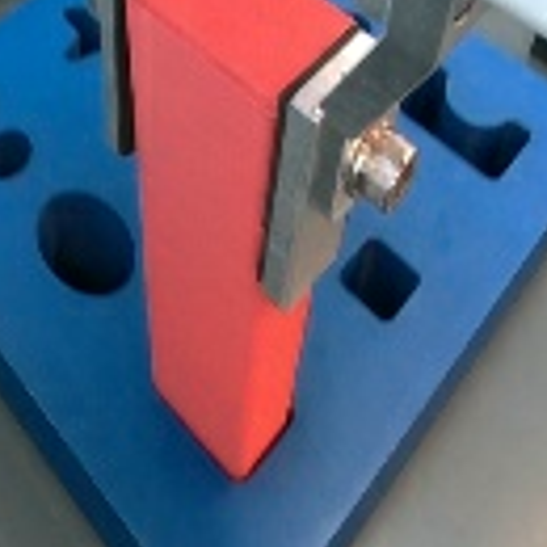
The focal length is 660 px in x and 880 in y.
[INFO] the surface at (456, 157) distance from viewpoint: 27.5 cm
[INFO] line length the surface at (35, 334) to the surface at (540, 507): 19.3 cm
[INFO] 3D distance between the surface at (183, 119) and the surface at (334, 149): 3.5 cm
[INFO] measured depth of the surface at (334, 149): 11.3 cm
